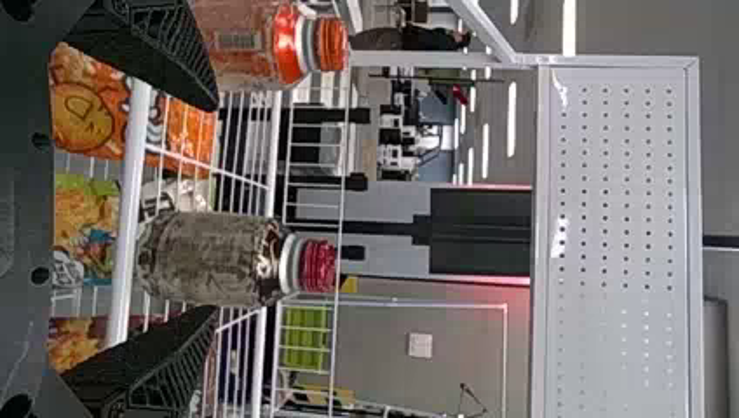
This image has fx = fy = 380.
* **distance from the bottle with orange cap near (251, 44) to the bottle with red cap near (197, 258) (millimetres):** 149
